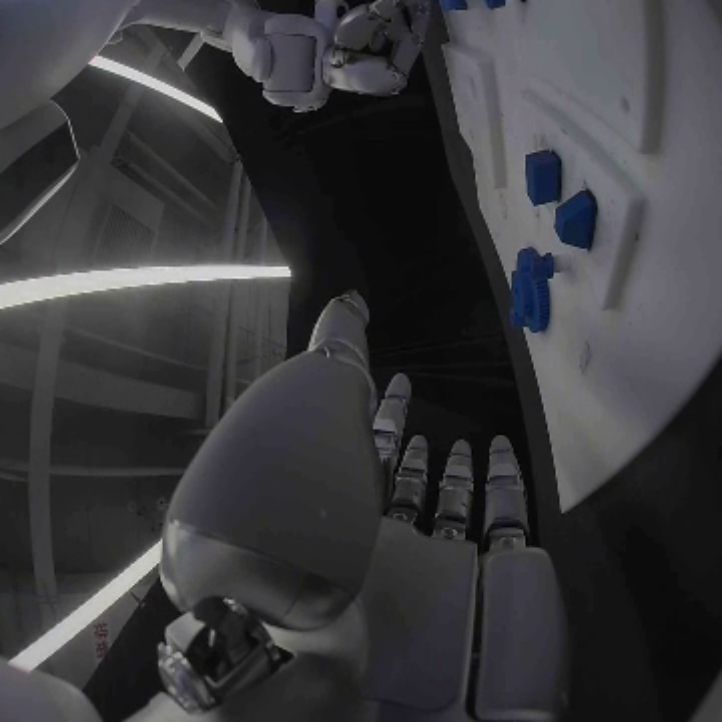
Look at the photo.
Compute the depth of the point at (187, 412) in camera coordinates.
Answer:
194.7 cm
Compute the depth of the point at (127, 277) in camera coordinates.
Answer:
118.6 cm
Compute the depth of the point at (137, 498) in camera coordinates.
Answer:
155.8 cm
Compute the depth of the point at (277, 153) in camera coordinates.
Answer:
116.0 cm
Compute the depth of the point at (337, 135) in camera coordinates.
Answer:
105.5 cm
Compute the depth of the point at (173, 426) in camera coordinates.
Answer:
186.9 cm
